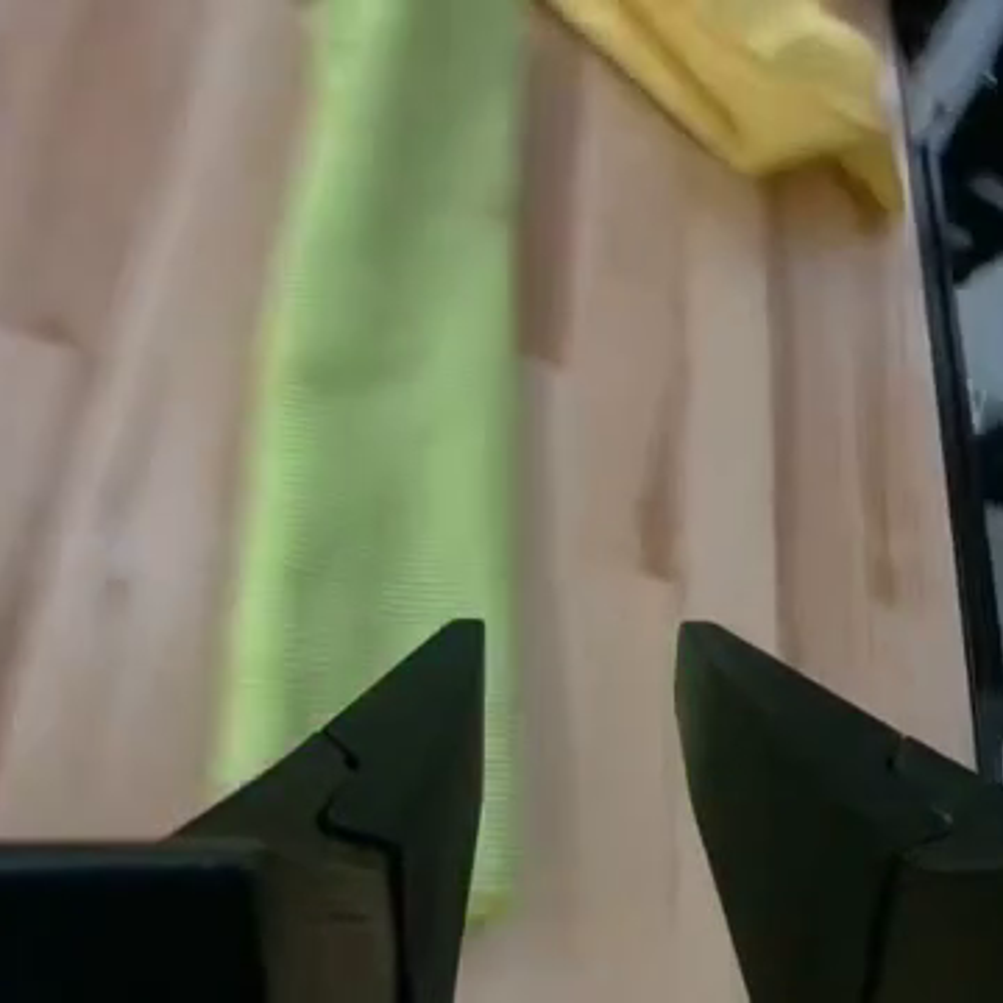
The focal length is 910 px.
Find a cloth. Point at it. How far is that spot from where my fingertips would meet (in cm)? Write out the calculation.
Where the fingertips would meet: pixel (597, 668), depth ~ 11.0 cm
Cloth: pixel (380, 461), depth ~ 25.5 cm
Forward = object depth - fingertip depth = 25.5 - 11.0 = 14.5 cm
Right of the fingertips ~ -4.8 cm
Down from the fingertips ~ -3.3 cm
Straight-line distance = sqrt(forward**2 + right**2 + down**2) = sqrt(14.5**2 + (-4.8)**2 + (-3.3)**2) = 15.6 cm
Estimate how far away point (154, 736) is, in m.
0.209
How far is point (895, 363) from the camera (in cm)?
38.1
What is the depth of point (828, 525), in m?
0.332
